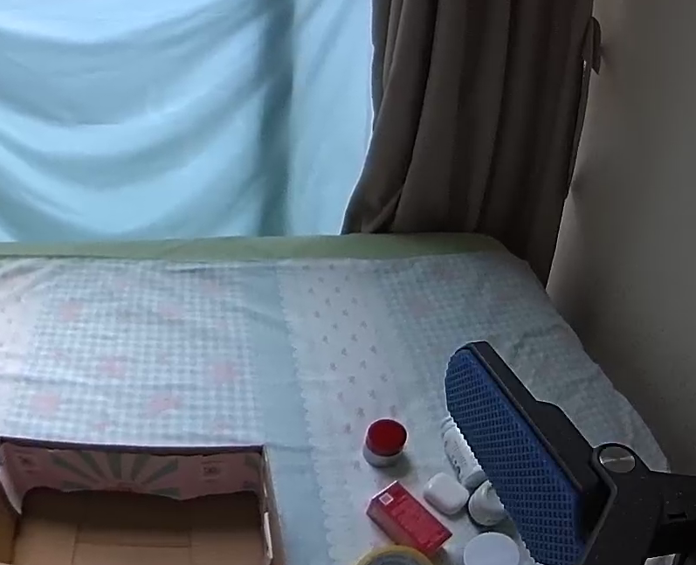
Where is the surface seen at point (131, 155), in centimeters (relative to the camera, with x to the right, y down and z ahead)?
(-49.0, -28.5, 112.9)

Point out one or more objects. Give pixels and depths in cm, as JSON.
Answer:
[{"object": "blue cloth", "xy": [99, 92], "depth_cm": 102.6}, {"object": "red box", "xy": [406, 515], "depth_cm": 60.0}, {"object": "bed", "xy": [134, 328], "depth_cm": 83.2}, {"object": "red-lidded jar", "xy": [384, 439], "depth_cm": 69.1}]

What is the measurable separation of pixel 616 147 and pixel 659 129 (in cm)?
13.2

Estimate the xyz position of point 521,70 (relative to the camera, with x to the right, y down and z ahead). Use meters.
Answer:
(0.378, -0.415, 1.015)

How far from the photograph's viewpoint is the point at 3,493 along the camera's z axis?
1.613ft

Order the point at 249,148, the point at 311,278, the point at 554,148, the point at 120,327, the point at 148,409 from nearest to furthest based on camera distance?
the point at 148,409
the point at 120,327
the point at 311,278
the point at 554,148
the point at 249,148

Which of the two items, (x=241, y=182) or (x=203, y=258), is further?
(x=241, y=182)

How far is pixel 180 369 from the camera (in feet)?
2.564

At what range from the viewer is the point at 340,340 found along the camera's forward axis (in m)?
0.878

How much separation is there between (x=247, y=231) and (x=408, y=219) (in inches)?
16.40

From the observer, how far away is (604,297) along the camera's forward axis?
1.061 meters

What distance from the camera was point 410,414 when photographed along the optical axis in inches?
30.36

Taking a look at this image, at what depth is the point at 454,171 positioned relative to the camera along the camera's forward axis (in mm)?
1121

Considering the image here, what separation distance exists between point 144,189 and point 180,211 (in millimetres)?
104

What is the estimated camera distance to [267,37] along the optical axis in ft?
3.456

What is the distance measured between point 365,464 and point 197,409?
9.65 inches

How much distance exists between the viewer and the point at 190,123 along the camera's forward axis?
1122mm

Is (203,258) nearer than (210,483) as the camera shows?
No
